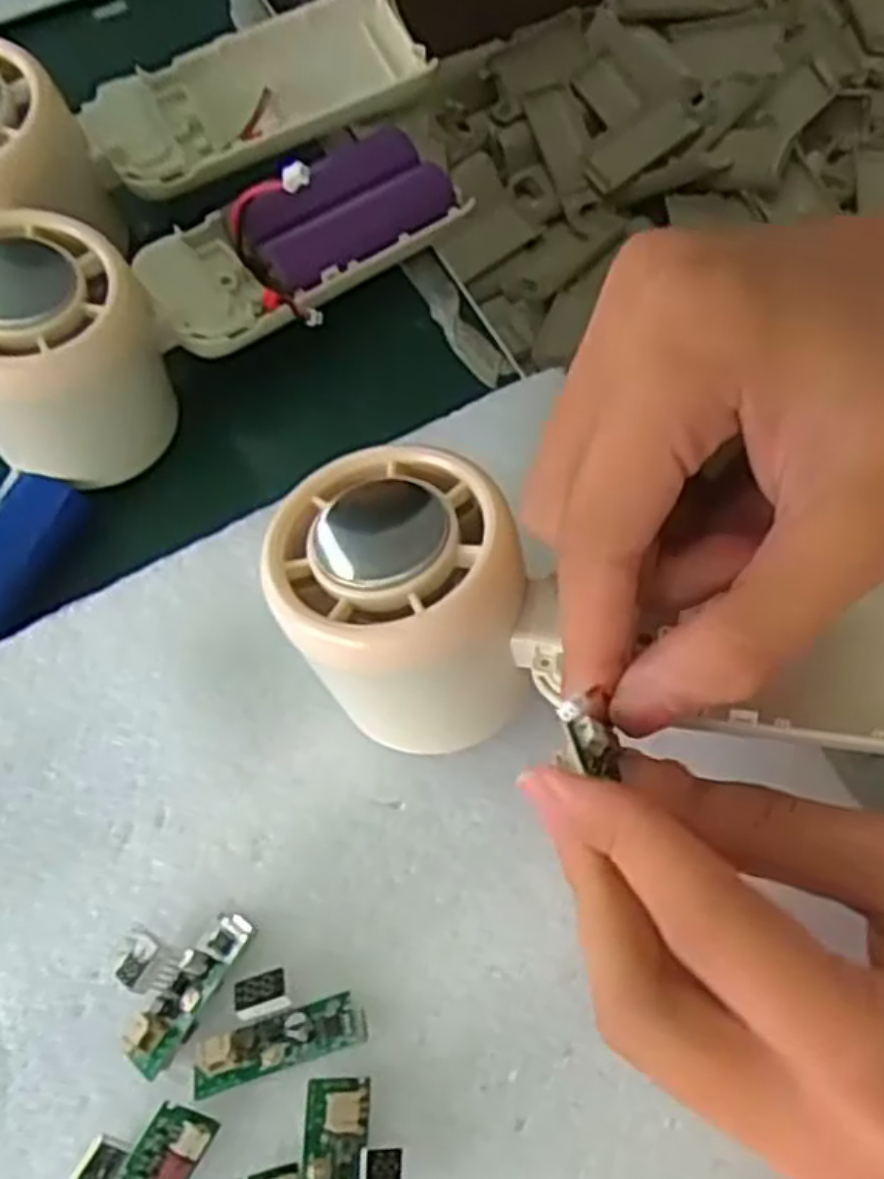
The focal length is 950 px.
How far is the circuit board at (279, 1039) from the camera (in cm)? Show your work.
Opposite edges: (193, 1072), (363, 1010)
True span ≈ 4.2 cm
Span in pixels = √((363 − 193)² + (1072 − 1010)²) = 181 px
Depth = focal length × true span ÷ span in pixels = 950 × 4.2 ÷ 181 = 22.0 cm
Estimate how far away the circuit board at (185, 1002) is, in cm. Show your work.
Opposite edges: (243, 915), (142, 1076)
True span ≈ 4.5 cm
Span in pixels = √((243 − 142)² + (1076 − 915)²) = 190 px
Depth = focal length × true span ÷ span in pixels = 950 × 4.5 ÷ 190 = 22.5 cm
